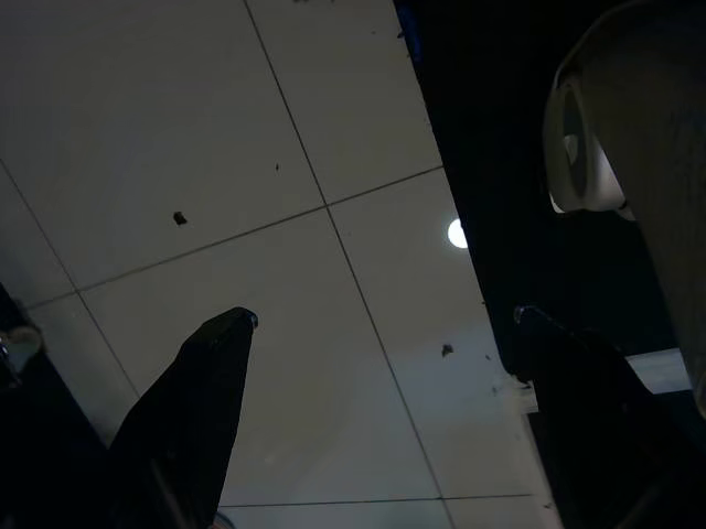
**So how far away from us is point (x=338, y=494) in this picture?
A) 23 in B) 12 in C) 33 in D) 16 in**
C)

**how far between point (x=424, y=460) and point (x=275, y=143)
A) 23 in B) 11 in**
A)

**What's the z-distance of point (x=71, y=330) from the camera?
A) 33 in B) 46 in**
A)

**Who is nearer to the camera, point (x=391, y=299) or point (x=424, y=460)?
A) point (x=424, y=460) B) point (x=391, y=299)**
B)

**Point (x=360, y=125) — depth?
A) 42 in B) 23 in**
B)

